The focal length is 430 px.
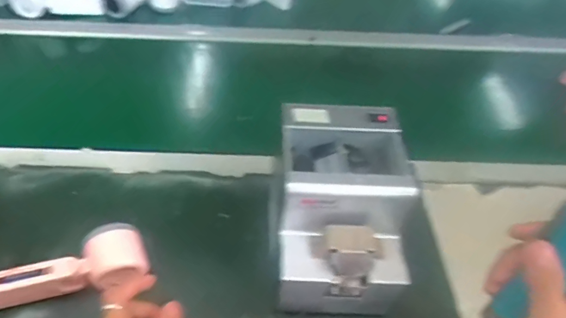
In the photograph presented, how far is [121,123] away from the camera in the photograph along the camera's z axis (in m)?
1.345

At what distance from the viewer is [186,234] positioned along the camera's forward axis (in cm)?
51.8

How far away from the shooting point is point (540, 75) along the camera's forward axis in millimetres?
987

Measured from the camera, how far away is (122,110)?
1.300m

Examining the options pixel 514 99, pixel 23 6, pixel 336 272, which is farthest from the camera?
pixel 514 99

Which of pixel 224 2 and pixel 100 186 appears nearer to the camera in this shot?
pixel 100 186

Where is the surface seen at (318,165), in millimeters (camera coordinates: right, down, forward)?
(37, 7, 456)

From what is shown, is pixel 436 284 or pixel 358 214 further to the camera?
pixel 436 284

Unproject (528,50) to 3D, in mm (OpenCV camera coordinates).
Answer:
(486, -216, 907)

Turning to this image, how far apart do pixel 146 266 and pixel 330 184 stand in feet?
0.692

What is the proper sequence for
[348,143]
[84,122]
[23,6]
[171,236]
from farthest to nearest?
[84,122], [23,6], [171,236], [348,143]

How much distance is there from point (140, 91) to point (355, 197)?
1.011 meters

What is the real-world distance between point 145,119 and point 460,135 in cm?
91.0

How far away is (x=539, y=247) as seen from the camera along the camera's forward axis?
0.320 meters

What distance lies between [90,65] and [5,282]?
0.911 meters

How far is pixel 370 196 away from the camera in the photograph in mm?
404

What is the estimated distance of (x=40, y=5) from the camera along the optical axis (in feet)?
2.651

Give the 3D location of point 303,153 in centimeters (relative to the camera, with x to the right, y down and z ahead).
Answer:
(2.2, -0.6, 47.8)

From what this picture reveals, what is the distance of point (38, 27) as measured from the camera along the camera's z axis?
826 mm

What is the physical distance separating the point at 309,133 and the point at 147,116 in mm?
995

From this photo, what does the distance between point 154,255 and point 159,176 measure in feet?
0.332

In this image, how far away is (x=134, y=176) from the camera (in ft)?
1.762

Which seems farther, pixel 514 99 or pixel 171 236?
pixel 514 99
